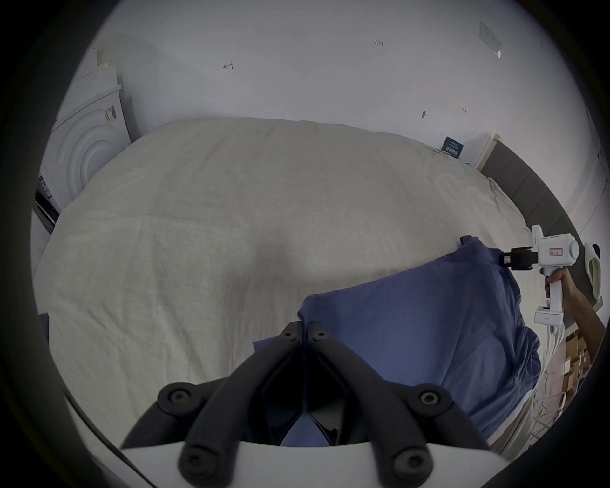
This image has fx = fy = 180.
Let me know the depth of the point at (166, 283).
18.7 cm.
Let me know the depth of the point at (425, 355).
17.2 cm.
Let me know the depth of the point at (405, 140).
71.6 cm.
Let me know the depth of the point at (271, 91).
61.6 cm.
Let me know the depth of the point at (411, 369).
16.2 cm.
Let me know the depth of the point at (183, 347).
14.9 cm.
